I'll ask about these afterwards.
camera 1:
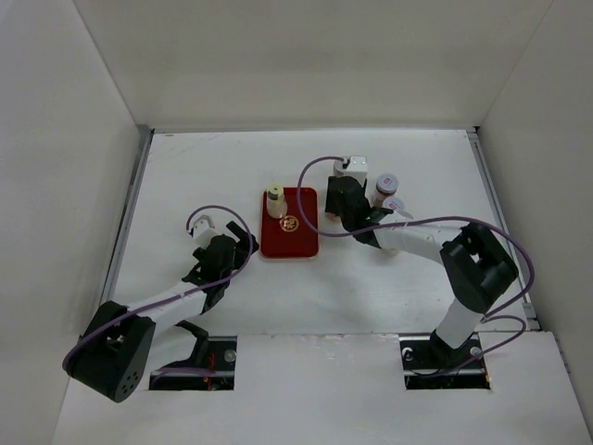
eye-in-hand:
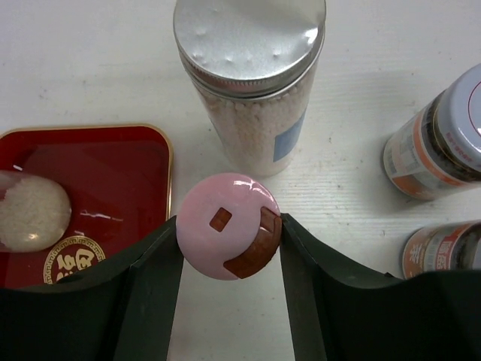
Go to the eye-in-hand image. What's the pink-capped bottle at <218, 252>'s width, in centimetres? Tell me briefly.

4.4 centimetres, roughly.

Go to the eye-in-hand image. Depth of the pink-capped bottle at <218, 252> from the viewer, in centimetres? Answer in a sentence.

That's 12.0 centimetres.

